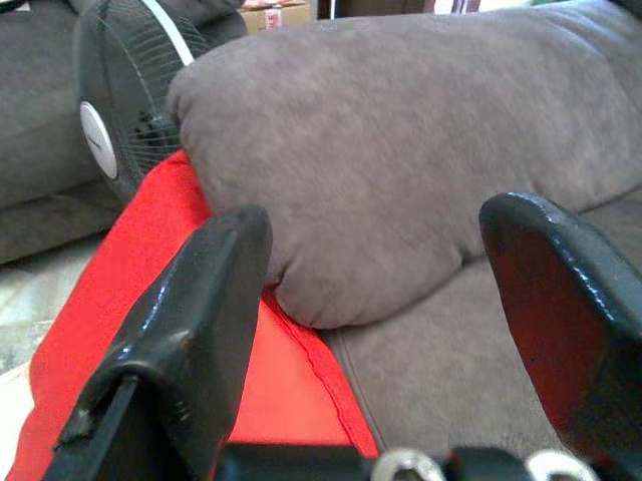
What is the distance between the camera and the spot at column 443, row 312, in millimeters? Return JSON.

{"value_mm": 280}

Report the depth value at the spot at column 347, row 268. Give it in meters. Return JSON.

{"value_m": 0.242}

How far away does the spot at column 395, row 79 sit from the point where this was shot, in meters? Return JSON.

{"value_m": 0.280}

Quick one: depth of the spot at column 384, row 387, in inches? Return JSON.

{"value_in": 10.0}

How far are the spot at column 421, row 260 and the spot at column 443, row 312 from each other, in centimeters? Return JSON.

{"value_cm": 4.7}

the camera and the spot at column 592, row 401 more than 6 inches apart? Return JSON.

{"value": false}

